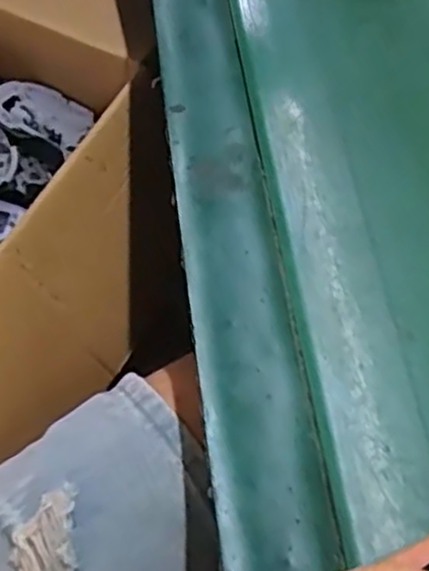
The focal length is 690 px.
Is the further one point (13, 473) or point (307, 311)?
point (13, 473)

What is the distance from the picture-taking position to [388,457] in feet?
1.091

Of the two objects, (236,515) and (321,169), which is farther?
(321,169)

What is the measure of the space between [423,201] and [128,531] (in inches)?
9.77

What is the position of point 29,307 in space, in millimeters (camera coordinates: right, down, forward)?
(-145, 16, 564)

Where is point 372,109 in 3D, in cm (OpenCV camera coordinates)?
(10.1, -11.3, 42.6)

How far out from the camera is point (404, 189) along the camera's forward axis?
1.316 ft

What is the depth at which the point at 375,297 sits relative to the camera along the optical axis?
1.215 ft

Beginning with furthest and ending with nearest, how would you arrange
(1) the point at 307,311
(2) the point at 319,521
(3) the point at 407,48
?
(3) the point at 407,48
(1) the point at 307,311
(2) the point at 319,521

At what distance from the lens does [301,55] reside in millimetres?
443

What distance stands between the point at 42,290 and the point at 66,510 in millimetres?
220

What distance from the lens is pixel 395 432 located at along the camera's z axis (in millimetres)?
338

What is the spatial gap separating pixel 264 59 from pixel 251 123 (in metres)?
0.057

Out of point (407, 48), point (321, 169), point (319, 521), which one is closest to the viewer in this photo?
point (319, 521)

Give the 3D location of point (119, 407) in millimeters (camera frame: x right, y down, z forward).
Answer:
(-56, 72, 428)

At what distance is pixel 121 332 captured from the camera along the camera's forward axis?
643mm

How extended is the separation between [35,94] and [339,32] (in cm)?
37.8

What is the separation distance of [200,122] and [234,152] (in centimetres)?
3.0

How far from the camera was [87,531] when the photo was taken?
389mm

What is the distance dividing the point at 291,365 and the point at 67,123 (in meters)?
0.484

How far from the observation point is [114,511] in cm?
39.3

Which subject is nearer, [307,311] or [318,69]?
[307,311]

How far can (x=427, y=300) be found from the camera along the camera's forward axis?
14.50 inches
